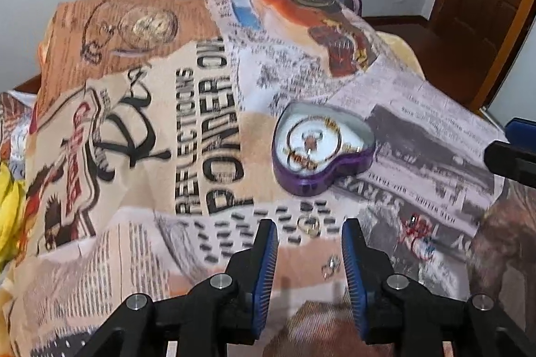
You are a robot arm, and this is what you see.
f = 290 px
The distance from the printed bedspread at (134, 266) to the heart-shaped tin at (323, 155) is 19 centimeters.
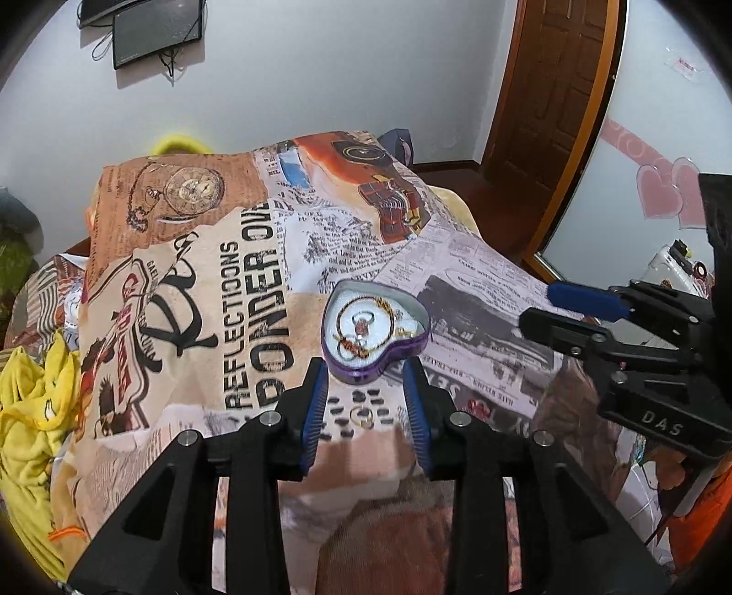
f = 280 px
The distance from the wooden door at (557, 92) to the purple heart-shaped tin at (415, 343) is 193 centimeters.
